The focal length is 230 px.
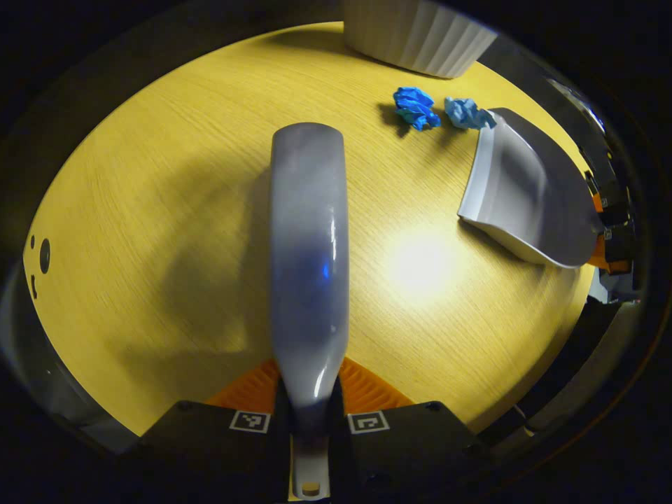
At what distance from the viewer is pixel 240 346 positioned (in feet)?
0.454

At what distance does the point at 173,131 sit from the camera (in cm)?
14.6

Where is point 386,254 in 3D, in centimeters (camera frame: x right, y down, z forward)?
(3.6, 0.2, 15.6)

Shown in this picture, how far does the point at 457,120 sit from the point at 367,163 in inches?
4.72

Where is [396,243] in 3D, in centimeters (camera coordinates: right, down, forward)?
(4.4, -0.7, 15.7)

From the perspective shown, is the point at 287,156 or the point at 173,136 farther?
the point at 173,136

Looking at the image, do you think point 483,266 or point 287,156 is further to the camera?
point 483,266

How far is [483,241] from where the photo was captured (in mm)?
165

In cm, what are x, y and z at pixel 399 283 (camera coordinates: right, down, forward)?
(4.6, 2.6, 15.5)

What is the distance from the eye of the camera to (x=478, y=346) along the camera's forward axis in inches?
6.28

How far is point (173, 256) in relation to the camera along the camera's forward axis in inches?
5.39

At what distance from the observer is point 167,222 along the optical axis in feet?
0.457

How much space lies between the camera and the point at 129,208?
0.449ft

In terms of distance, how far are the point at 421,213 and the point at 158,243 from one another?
21.0 centimetres

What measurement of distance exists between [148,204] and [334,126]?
0.178 m

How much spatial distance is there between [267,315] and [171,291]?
8.1 cm

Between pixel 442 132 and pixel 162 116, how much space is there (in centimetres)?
29.7

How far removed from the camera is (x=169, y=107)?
14.7 centimetres

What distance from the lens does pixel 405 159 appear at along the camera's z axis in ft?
0.550

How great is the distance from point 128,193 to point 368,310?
0.807 ft
